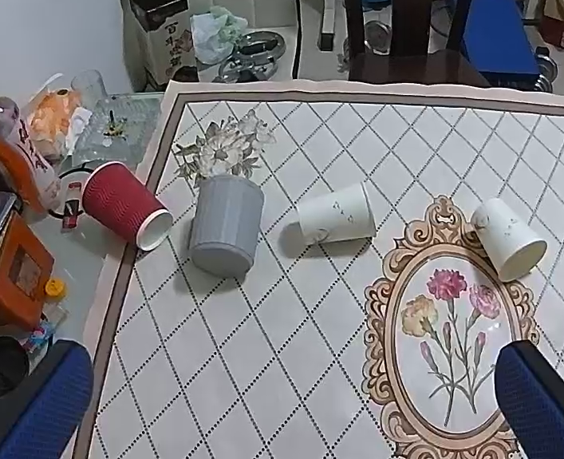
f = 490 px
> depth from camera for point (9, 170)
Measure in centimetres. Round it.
61 cm.
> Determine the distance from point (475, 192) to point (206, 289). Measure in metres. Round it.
0.38 m.
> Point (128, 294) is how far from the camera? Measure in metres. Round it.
0.60 m.
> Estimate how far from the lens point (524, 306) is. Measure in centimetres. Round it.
54 cm.
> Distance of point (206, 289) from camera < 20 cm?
No.
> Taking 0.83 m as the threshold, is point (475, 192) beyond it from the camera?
No.
